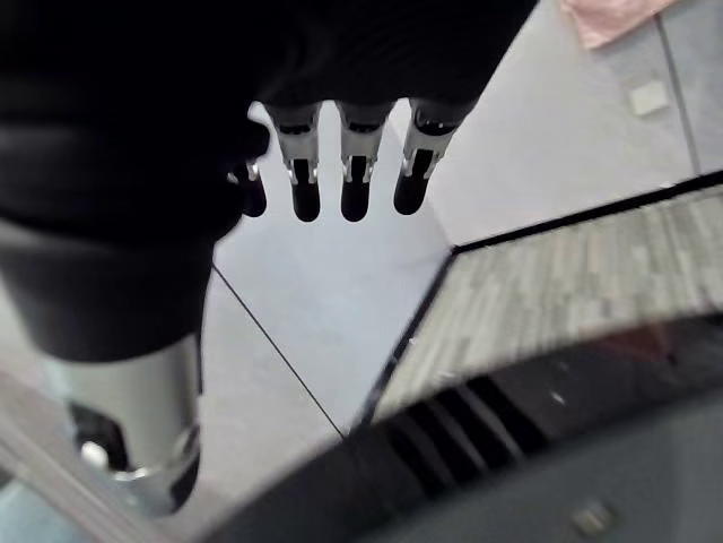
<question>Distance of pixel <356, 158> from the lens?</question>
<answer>16.1 cm</answer>
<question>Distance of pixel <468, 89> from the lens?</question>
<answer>8.3 cm</answer>
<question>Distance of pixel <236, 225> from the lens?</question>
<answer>7.1 cm</answer>
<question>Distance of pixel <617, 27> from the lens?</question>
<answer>95.3 cm</answer>
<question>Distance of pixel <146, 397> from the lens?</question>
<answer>7.2 cm</answer>
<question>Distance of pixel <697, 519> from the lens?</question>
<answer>14.7 cm</answer>
